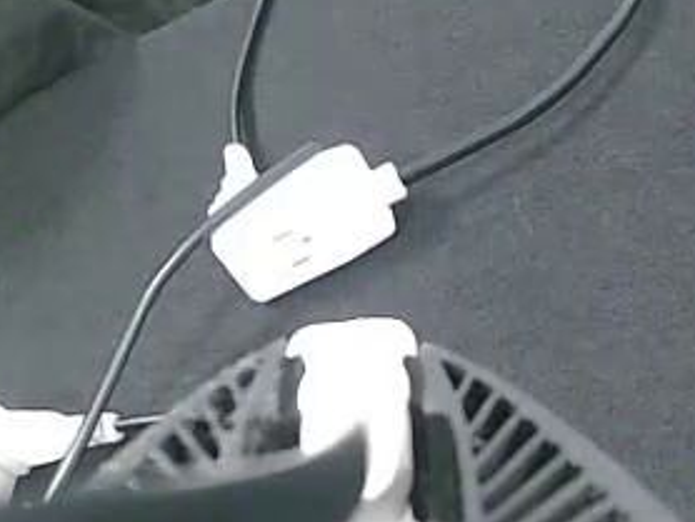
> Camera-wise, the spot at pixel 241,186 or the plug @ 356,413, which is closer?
The plug @ 356,413.
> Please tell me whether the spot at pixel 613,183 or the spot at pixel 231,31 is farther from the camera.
The spot at pixel 231,31.
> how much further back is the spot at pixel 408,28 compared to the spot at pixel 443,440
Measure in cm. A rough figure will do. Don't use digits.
Twenty-six centimetres.
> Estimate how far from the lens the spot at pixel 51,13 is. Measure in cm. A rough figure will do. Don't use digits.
Forty-six centimetres.
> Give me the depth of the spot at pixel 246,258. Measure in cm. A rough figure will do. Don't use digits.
Thirty-three centimetres.
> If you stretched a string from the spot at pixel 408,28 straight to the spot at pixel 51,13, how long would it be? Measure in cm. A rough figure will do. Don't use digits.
Sixteen centimetres.
